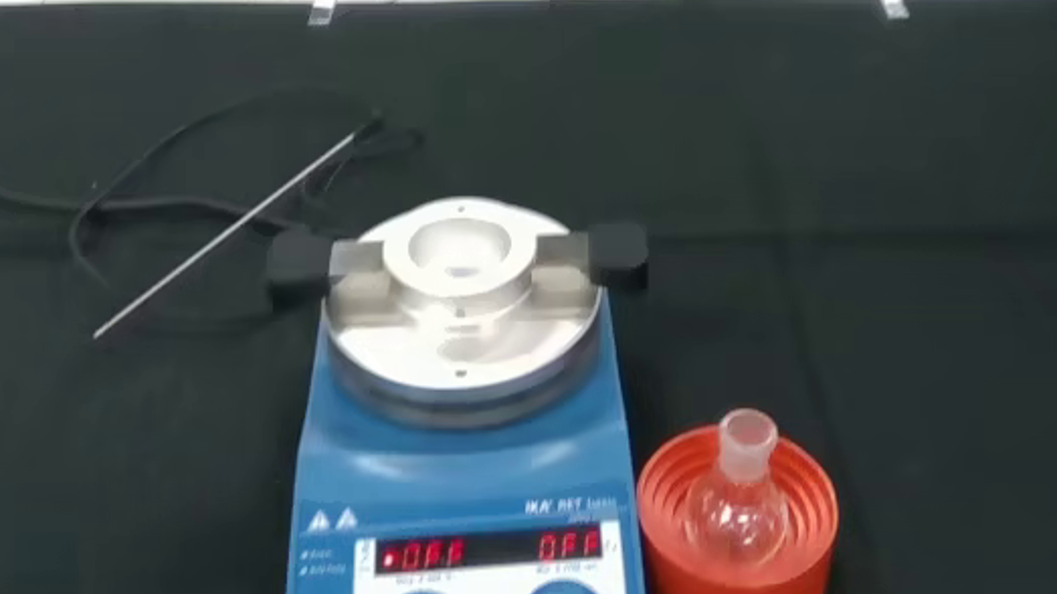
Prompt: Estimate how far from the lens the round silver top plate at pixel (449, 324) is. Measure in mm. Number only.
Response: 599

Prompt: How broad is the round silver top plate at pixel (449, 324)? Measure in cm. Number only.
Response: 10.6

